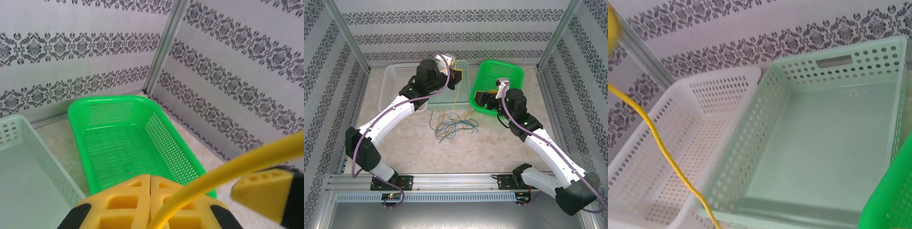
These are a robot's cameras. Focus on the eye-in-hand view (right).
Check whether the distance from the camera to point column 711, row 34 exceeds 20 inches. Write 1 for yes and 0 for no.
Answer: 1
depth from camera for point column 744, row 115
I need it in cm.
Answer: Estimated at 49.2 centimetres.
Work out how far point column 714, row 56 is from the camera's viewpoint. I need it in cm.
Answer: About 77.0 centimetres.
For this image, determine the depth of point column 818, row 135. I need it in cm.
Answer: That's 51.0 centimetres.
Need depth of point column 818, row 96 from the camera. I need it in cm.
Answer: Somewhere near 57.9 centimetres.
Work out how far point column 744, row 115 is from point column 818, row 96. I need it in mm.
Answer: approx 170 millimetres
